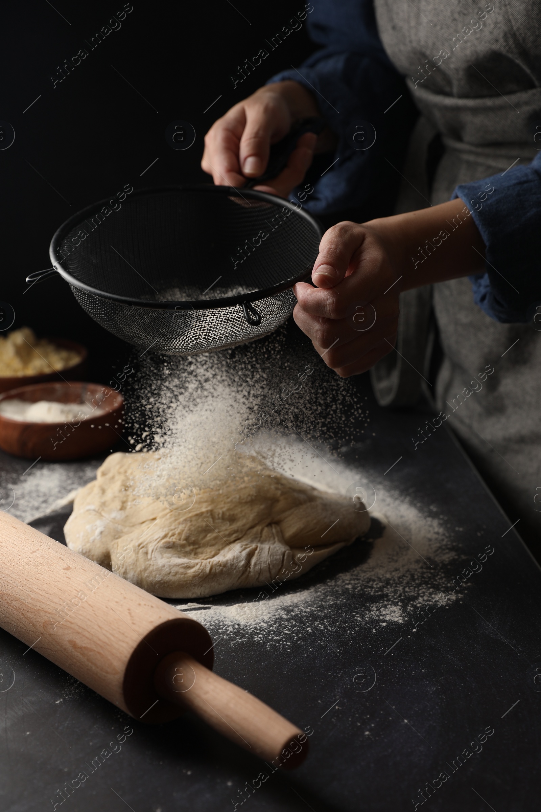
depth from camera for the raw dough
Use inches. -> Around 26.9 inches.
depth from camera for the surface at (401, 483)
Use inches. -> Around 31.7 inches.
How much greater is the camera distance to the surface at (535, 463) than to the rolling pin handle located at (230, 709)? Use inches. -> Around 10.1 inches.
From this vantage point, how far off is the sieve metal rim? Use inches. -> Around 23.8 inches.
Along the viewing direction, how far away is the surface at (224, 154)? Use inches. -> Around 29.1 inches.
